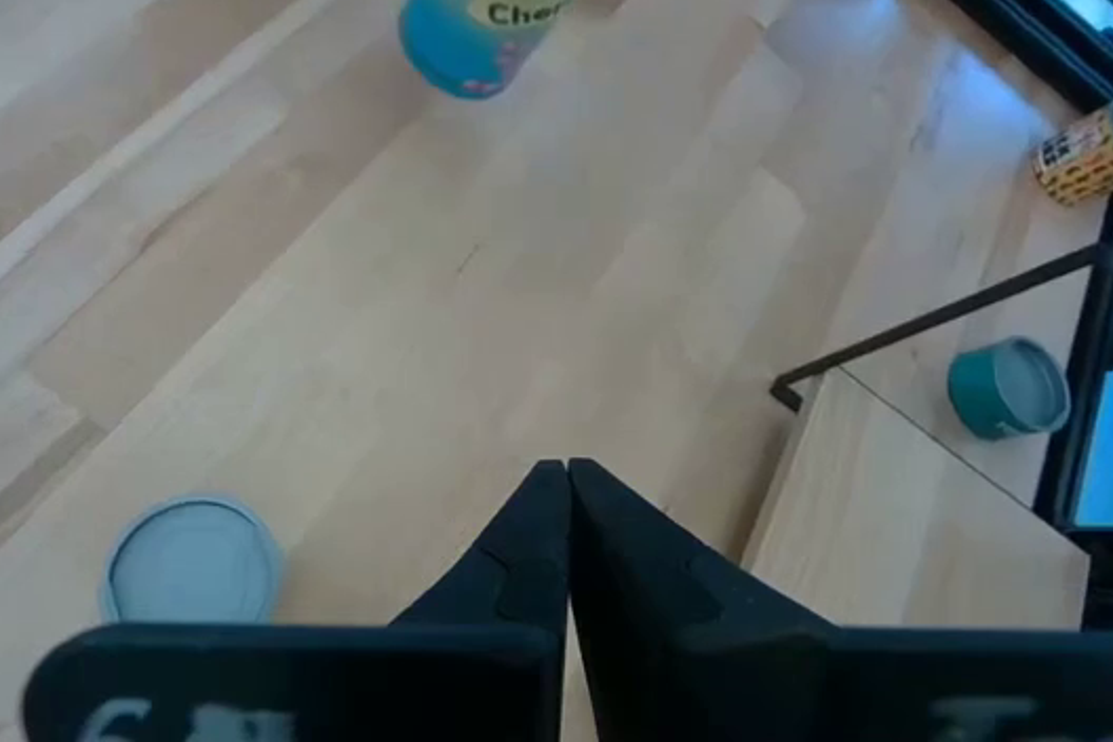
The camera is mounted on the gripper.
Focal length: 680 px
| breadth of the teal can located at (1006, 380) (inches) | 3 |
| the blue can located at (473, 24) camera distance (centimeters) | 32 |
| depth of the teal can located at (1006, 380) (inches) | 17 |
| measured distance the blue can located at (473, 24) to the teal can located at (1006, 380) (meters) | 0.40 |
